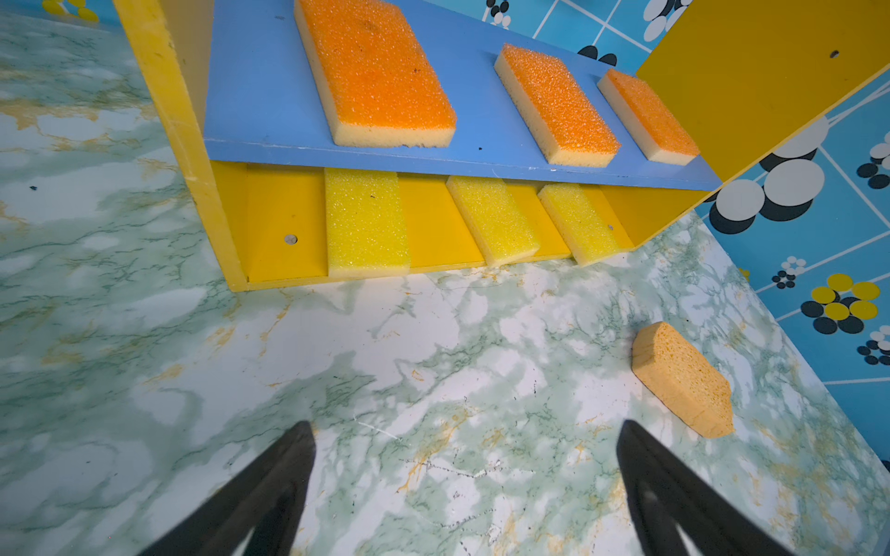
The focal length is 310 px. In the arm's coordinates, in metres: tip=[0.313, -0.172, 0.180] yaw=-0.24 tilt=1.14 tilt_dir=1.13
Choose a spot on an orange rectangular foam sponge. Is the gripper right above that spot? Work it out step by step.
Orange rectangular foam sponge: pixel (384, 101)
Going straight down, the gripper lands at: (366, 476)
Gap right in the picture ≈ -0.044 m (measured in the arm's xy plane; from this camera angle, the point appears right of the landing spot)
Gap up in the picture ≈ 0.156 m
Picture right, in the arm's axes = (cos(yaw), sin(yaw)) = (cos(-0.24), sin(-0.24)) = (0.971, -0.238)
Picture up, in the arm's axes = (-sin(yaw), cos(yaw)) = (0.238, 0.971)
Move = gap right · picture right + gap up · picture up = -0.044 · (0.971, -0.238) + 0.156 · (0.238, 0.971) = (-0.006, 0.162) m
New position = tip + move = (0.313, -0.172) + (-0.006, 0.162) = (0.307, -0.010) m
Length of the move = √((-0.006)² + 0.162²) = 0.162 m
Lined up (within 0.02 m)? 0.162 ≥ 0.02, so no
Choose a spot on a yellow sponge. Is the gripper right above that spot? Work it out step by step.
Yellow sponge: pixel (363, 198)
Going straight down, the gripper lands at: (366, 476)
Gap right in the picture ≈ -0.045 m
Gap up in the picture ≈ 0.205 m
Picture right, in the arm's axes = (cos(yaw), sin(yaw)) = (cos(-0.24), sin(-0.24)) = (0.971, -0.238)
Picture up, in the arm's axes = (-sin(yaw), cos(yaw)) = (0.238, 0.971)
Move = gap right · picture right + gap up · picture up = -0.045 · (0.971, -0.238) + 0.205 · (0.238, 0.971) = (0.005, 0.210) m
New position = tip + move = (0.313, -0.172) + (0.005, 0.210) = (0.318, 0.038) m
Length of the move = √(0.005² + 0.210²) = 0.210 m
Lined up (within 0.02 m)? 0.210 ≥ 0.02, so no
